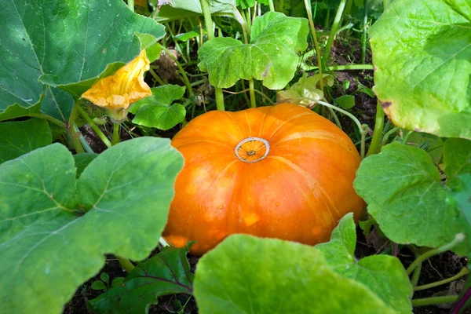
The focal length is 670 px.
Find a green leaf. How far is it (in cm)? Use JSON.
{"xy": [407, 196], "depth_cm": 92.9}
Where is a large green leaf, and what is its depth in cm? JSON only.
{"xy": [257, 53], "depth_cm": 110.7}
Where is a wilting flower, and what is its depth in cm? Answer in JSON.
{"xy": [121, 88], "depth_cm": 101.0}
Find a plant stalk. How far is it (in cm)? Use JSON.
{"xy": [343, 67], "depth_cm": 138.0}
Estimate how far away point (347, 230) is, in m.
0.895
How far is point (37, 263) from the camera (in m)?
0.785
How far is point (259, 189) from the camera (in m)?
1.039
